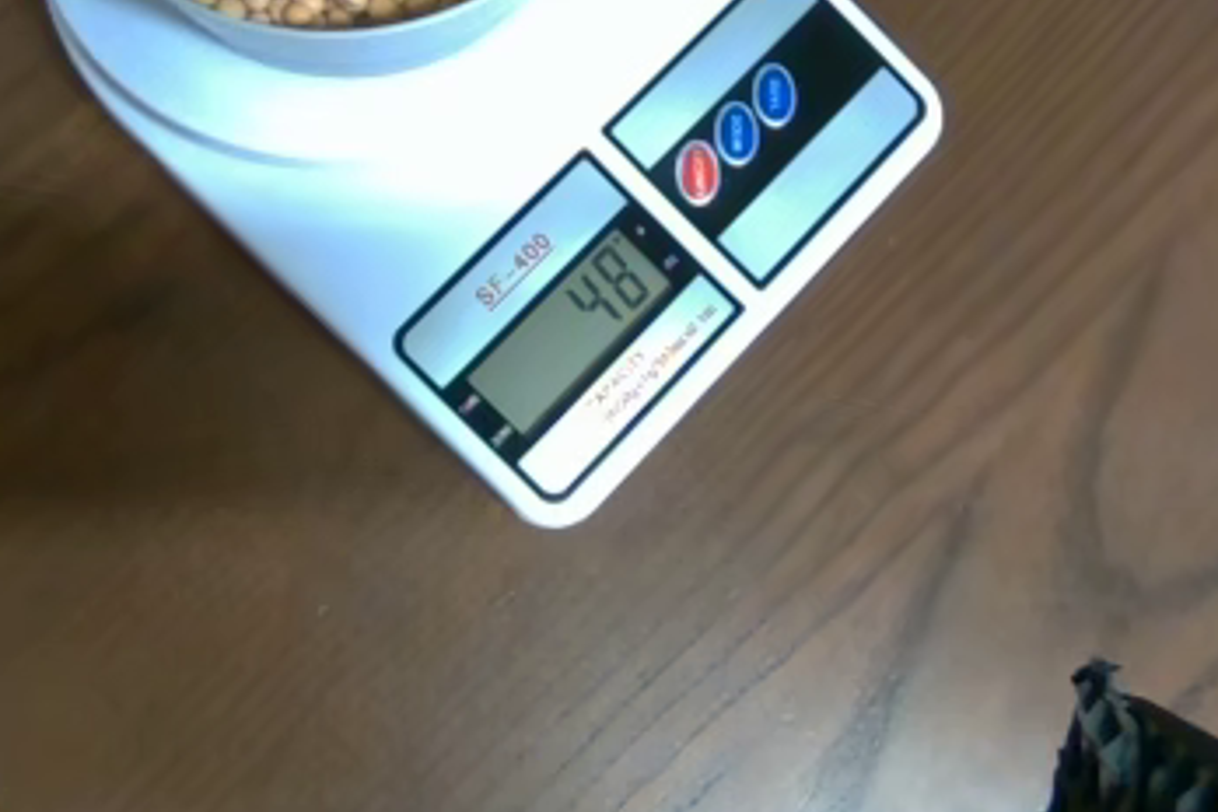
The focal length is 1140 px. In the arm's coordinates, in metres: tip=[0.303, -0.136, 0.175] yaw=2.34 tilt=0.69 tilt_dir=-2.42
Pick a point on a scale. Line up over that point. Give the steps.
Scale: at (551, 211)
Spot straight below the gripper: (489, 667)
Offset right in the picture ≈ 0.013 m
Offset up in the picture ≈ 0.106 m
Picture right, in the arm's axes = (cos(yaw), sin(yaw)) = (cos(2.34), sin(2.34)) = (-0.696, 0.718)
Picture up, in the arm's axes = (-sin(yaw), cos(yaw)) = (-0.718, -0.696)
Move = offset right * picture right + offset up * picture up = 0.013 * (-0.696, 0.718) + 0.106 * (-0.718, -0.696) = (-0.085, -0.064) m
Target = tip + move = (0.303, -0.136) + (-0.085, -0.064) = (0.218, -0.200) m
Length of the move = sqrt((-0.085)^2 + (-0.064)^2) = 0.106 m
Lined up to begin with (within 0.02 m)? 0.106 >= 0.02, so no
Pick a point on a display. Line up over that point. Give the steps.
Display: at (610, 288)
Spot straight below the gripper: (489, 667)
Offset right in the picture ≈ 0.028 m
Offset up in the picture ≈ 0.088 m
Picture right, in the arm's axes = (cos(yaw), sin(yaw)) = (cos(2.34), sin(2.34)) = (-0.696, 0.718)
Picture up, in the arm's axes = (-sin(yaw), cos(yaw)) = (-0.718, -0.696)
Move = offset right * picture right + offset up * picture up = 0.028 * (-0.696, 0.718) + 0.088 * (-0.718, -0.696) = (-0.083, -0.041) m
Target = tip + move = (0.303, -0.136) + (-0.083, -0.041) = (0.220, -0.177) m
Length of the move = sqrt((-0.083)^2 + (-0.041)^2) = 0.093 m
Lined up to begin with (within 0.02 m)? 0.093 >= 0.02, so no
